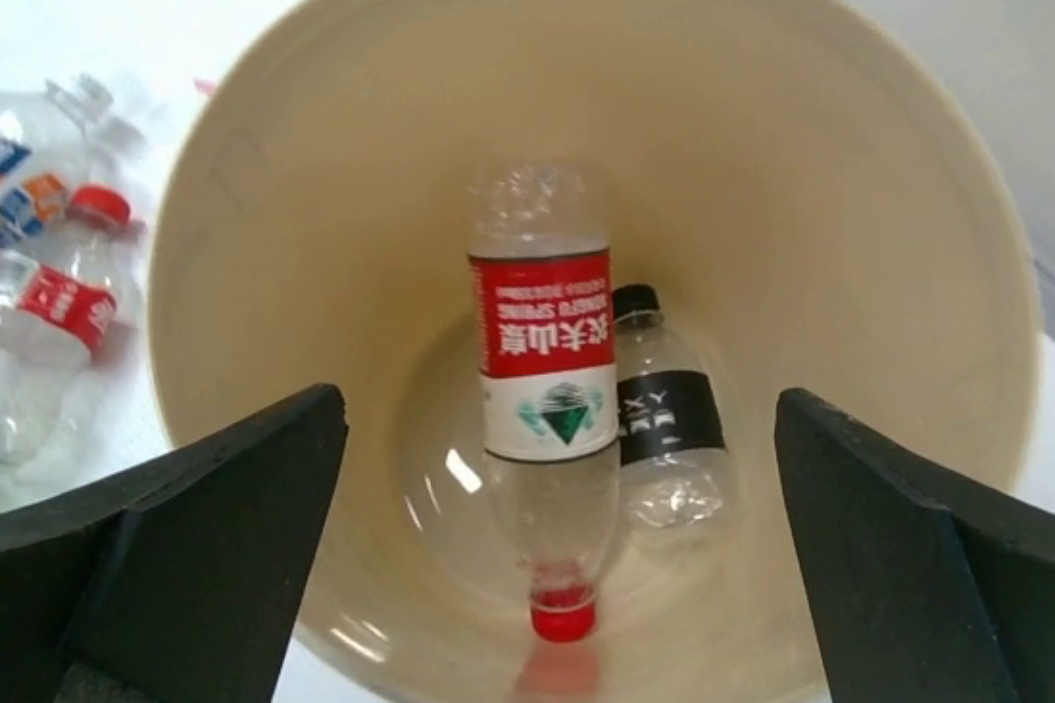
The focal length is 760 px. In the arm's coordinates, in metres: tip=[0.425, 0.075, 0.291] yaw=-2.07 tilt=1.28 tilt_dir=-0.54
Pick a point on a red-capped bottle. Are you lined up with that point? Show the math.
Red-capped bottle: pixel (540, 264)
Spot straight below the gripper: (525, 528)
Offset right in the picture ≈ 0.002 m
Offset up in the picture ≈ 0.093 m
Picture right, in the arm's axes = (cos(yaw), sin(yaw)) = (cos(-2.07), sin(-2.07)) = (-0.479, -0.878)
Picture up, in the arm's axes = (-sin(yaw), cos(yaw)) = (0.878, -0.479)
Move = offset right * picture right + offset up * picture up = 0.002 * (-0.479, -0.878) + 0.093 * (0.878, -0.479) = (0.081, -0.046) m
Target = tip + move = (0.425, 0.075) + (0.081, -0.046) = (0.506, 0.029) m
Distance to move = sqrt(0.081^2 + (-0.046)^2) = 0.093 m
Lined up (within 0.02 m)? 0.093 >= 0.02, so no
